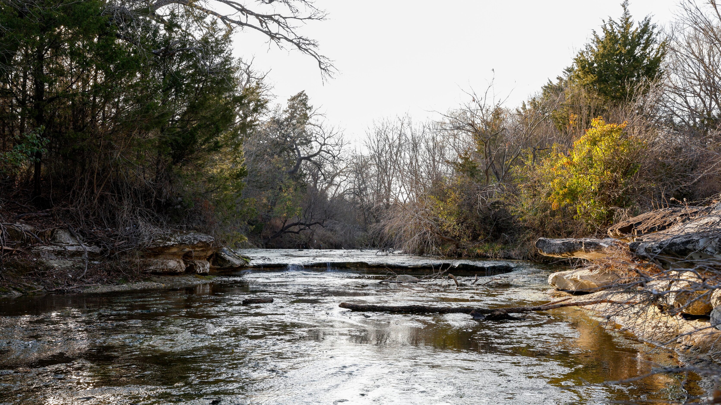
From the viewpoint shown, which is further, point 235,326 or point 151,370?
point 235,326

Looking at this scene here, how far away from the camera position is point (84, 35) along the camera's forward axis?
10383 millimetres

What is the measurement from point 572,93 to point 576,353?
18.9 meters

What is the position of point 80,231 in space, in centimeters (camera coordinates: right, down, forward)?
(-634, 66, 1103)

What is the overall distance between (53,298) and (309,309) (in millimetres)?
4561

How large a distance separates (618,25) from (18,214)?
2505 centimetres

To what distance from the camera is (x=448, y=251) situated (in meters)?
20.7

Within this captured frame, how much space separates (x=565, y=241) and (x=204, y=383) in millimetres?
7759

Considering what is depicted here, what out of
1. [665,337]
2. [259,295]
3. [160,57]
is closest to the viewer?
[665,337]

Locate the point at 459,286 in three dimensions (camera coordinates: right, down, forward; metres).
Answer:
(2.35, 2.00, 11.52)

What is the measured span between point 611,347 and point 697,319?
1.33 m

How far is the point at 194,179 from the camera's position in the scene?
44.4 feet

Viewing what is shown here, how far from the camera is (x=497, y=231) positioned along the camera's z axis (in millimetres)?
20562

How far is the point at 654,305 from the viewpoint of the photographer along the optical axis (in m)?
6.21

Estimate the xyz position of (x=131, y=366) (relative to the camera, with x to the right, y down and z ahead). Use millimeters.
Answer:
(-2149, 1541, 4570)

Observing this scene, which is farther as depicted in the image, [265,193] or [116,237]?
[265,193]

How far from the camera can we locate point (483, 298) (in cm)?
955

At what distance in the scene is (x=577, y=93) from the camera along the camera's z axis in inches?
853

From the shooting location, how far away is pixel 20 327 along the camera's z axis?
6055 mm

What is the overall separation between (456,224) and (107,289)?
14.0m

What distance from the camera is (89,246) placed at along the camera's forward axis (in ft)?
35.5

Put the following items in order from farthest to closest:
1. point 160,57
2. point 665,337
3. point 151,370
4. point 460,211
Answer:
point 460,211 > point 160,57 > point 665,337 > point 151,370

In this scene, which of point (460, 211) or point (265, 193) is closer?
point (460, 211)
